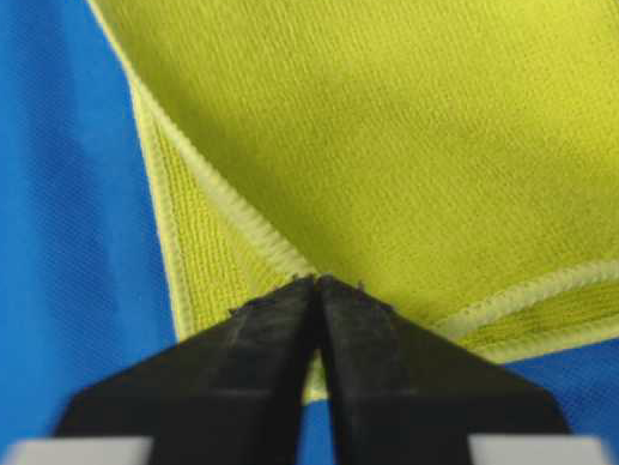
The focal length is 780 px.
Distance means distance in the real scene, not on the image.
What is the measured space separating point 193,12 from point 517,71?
92 millimetres

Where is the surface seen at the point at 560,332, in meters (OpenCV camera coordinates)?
(0.067, 0.026, 0.204)

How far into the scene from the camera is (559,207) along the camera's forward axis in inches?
7.89

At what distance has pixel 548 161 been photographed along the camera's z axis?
210mm

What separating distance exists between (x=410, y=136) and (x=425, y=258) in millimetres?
36

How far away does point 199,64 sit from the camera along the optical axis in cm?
21.4

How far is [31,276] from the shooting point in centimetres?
24.0

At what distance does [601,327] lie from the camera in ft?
0.671

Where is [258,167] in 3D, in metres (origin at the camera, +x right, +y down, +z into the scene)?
(-0.014, -0.017, 0.207)

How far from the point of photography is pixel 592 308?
20.7 centimetres

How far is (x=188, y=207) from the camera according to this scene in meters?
0.220

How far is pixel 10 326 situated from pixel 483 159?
14.9cm

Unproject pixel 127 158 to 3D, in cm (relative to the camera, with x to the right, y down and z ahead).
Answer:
(-5.6, -2.2, 24.0)

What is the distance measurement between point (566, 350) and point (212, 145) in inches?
4.38

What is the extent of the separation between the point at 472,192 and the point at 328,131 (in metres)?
0.042

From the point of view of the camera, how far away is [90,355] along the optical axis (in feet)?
0.764

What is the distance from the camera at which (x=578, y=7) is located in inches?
8.74

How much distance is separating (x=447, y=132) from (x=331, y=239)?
0.045 meters
